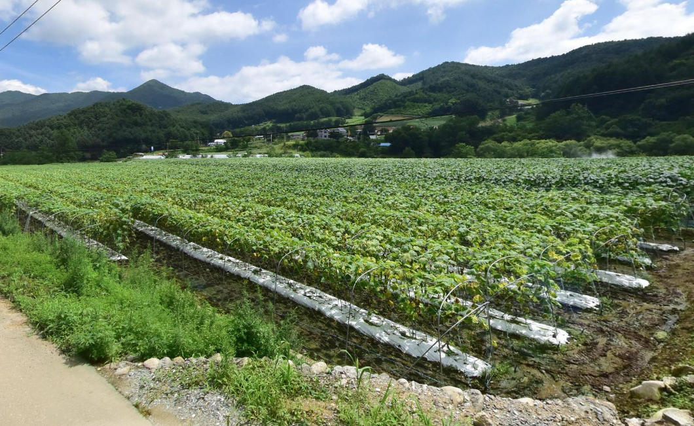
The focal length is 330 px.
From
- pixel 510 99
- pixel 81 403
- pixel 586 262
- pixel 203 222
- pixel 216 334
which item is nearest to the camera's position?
pixel 81 403

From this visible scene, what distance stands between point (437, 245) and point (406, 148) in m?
56.8

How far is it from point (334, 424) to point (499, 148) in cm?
5512

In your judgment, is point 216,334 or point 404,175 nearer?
point 216,334

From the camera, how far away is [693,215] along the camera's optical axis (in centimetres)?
1070

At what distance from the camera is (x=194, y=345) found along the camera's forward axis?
4480 mm

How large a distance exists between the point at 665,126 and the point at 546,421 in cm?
5722

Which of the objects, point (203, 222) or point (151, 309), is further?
point (203, 222)

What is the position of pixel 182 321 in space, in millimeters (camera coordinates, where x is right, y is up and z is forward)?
(-2557, -1688, 5164)

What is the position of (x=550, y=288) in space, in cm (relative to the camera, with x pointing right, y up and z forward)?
(334, -123, 545)

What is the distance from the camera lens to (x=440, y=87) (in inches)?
3059

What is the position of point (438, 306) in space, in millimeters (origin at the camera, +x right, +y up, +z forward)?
(1329, -1363, 4840)

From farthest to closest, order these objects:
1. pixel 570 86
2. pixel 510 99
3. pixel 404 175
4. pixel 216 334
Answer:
1. pixel 510 99
2. pixel 570 86
3. pixel 404 175
4. pixel 216 334

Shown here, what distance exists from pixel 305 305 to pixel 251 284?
5.62 feet

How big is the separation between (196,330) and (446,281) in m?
3.72

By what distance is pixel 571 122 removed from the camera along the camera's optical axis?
55.0 metres

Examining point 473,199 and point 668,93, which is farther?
point 668,93

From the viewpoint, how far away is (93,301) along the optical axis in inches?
212

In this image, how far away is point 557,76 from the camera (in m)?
79.6

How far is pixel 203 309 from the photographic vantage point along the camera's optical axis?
5.48 meters

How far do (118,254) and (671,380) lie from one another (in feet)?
37.7

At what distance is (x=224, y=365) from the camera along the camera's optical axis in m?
3.75

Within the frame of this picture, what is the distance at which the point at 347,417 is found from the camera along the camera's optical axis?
305 centimetres
